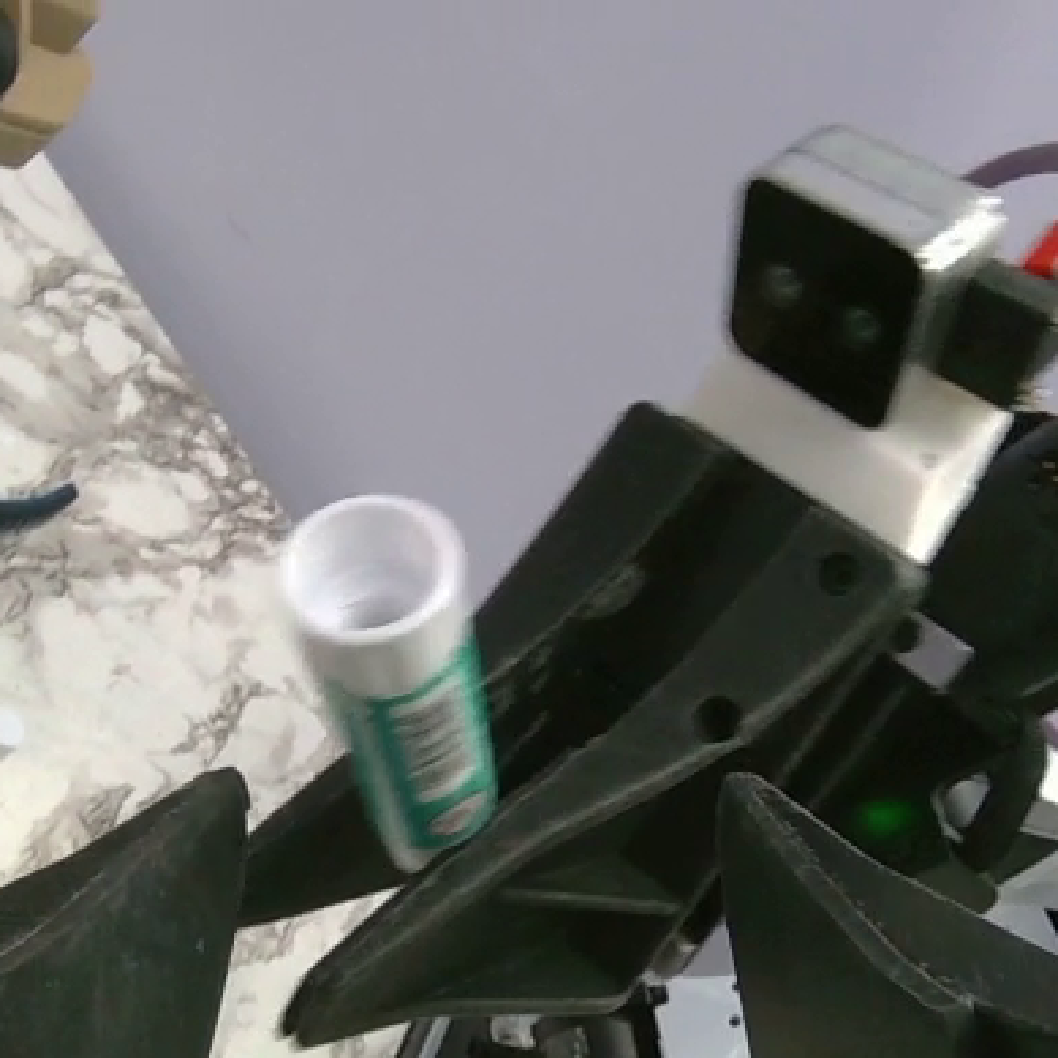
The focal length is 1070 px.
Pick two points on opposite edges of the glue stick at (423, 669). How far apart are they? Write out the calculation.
Physical size ≈ 2.0 cm
Opposite edges: (326, 704), (478, 651)
Size in the image = sqrt((478 - 326)^2 + (704 - 651)^2) = 161 px
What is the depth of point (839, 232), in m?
0.184
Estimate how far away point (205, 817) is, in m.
0.129
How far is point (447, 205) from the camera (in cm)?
70.5
